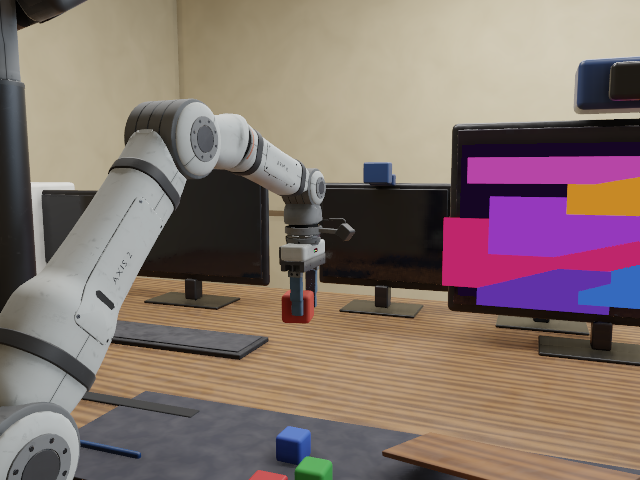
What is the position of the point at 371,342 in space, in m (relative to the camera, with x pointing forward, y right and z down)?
(1.885, 0.169, 0.336)

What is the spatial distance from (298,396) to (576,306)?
2.939 feet

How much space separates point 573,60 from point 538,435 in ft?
11.863

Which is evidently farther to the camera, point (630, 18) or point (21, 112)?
point (630, 18)

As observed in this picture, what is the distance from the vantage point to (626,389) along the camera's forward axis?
4.859ft

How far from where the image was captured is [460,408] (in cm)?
136.6

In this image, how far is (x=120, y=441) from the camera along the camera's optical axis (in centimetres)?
119.3

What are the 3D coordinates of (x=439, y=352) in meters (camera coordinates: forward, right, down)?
(1.781, 0.371, 0.349)

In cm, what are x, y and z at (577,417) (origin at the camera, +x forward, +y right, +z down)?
(131.5, 59.0, 40.6)

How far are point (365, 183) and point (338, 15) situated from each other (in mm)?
2988

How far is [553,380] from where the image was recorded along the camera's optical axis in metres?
1.545

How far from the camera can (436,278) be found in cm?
221.7

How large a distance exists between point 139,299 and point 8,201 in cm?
192.2

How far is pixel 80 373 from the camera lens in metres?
0.555

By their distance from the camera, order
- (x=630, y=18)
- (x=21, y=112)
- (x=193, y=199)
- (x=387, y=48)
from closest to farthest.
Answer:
(x=21, y=112) < (x=193, y=199) < (x=630, y=18) < (x=387, y=48)

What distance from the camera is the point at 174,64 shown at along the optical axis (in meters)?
5.198

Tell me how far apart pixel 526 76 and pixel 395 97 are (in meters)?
0.989

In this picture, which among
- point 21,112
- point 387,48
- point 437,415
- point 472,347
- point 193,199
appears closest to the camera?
point 21,112

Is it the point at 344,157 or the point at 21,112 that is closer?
the point at 21,112

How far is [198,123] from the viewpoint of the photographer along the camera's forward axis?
696mm

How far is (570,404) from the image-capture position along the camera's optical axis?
138.8 centimetres

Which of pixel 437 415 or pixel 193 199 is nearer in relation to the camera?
pixel 437 415

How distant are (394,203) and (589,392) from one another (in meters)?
1.022
